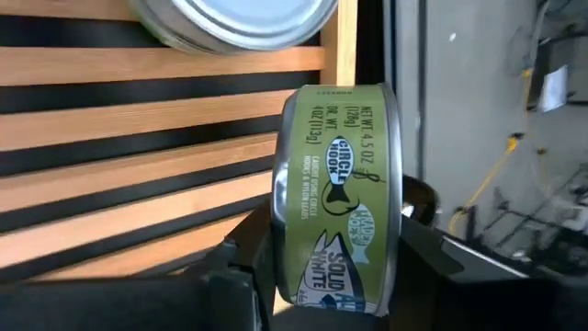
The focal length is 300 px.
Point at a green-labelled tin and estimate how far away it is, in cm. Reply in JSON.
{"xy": [337, 169], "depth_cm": 8.3}
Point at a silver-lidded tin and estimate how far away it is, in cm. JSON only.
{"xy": [221, 27], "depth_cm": 10.1}
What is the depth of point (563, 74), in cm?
227.7
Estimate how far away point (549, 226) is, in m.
3.242
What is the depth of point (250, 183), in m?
0.202
